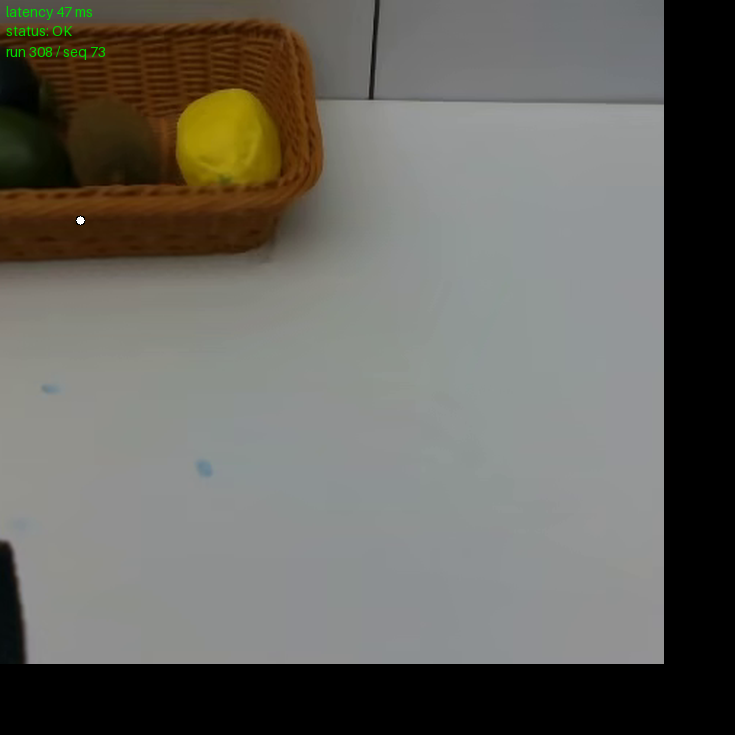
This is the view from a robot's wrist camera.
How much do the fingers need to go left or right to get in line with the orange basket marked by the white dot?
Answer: 12.7 centimeters to the left
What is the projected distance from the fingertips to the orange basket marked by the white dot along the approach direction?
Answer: 33.8 centimeters
